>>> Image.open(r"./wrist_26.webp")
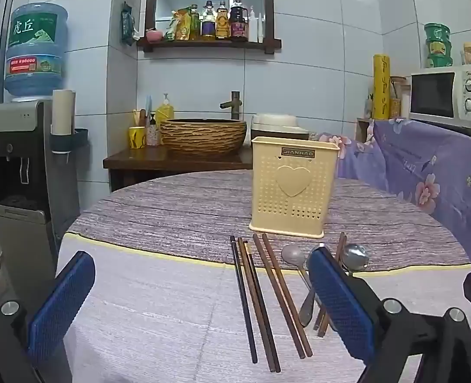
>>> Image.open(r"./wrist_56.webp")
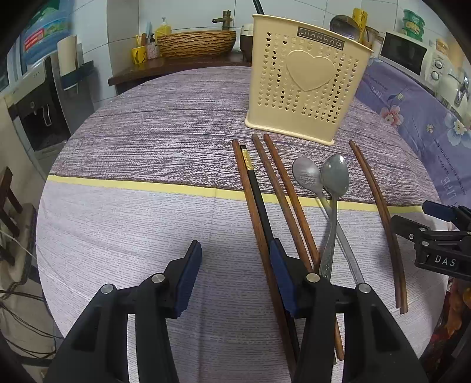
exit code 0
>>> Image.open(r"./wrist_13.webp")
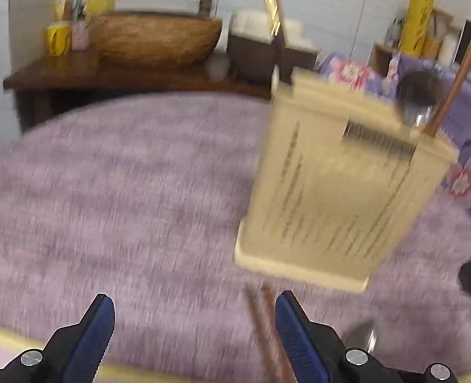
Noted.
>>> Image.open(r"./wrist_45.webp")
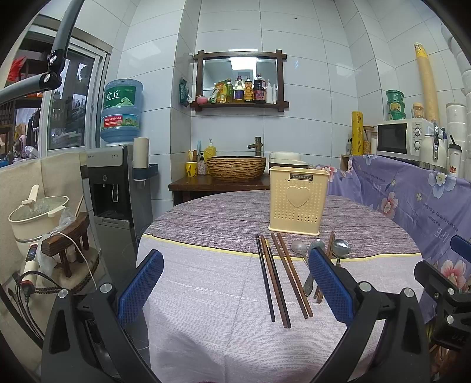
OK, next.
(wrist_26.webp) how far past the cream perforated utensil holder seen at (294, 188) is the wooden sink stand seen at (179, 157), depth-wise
62.2 cm

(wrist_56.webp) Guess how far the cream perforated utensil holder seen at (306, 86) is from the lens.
17.0 cm

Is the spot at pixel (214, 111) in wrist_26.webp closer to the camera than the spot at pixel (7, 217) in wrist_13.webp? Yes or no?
no

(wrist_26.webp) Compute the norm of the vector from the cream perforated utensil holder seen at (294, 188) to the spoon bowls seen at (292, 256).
11.4 cm

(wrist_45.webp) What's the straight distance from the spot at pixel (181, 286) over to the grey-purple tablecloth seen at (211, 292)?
5.0 cm

